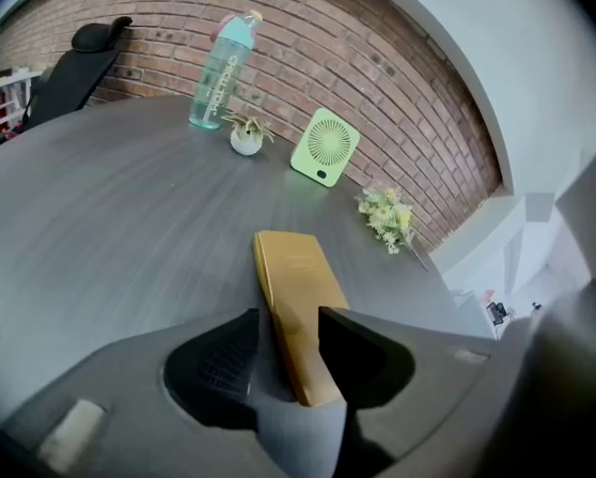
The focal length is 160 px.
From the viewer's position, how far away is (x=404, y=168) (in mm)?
630

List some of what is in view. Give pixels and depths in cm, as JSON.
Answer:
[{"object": "calculator", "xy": [295, 280], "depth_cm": 13.6}]

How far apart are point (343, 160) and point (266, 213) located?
0.292 metres

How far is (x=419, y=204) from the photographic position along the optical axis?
2.497ft

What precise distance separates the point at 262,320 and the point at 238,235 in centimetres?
8.4

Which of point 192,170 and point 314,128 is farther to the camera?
point 314,128

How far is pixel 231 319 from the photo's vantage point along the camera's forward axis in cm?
7.5

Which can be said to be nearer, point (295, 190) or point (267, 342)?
point (267, 342)

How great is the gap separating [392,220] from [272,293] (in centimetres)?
35.8

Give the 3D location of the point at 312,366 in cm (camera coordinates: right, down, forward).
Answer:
(1.1, 9.2, 10.0)

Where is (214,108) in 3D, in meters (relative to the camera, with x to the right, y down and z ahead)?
(-0.181, -0.282, 0.263)

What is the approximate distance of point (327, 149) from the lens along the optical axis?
0.361 metres

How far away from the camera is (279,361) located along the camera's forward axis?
0.102 metres

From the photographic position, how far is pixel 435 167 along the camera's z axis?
2.003 feet

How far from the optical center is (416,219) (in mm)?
832

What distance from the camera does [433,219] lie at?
83.1cm

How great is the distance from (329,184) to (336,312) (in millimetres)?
375

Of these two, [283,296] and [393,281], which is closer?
[283,296]
